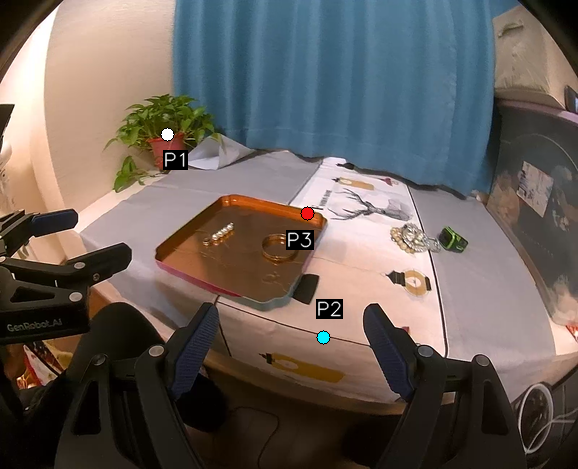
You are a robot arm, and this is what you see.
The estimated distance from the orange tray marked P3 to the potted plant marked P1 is twenty-five inches.
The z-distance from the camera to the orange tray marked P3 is eighteen inches.
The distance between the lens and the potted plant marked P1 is twenty-six inches.
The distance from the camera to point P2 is ten inches.
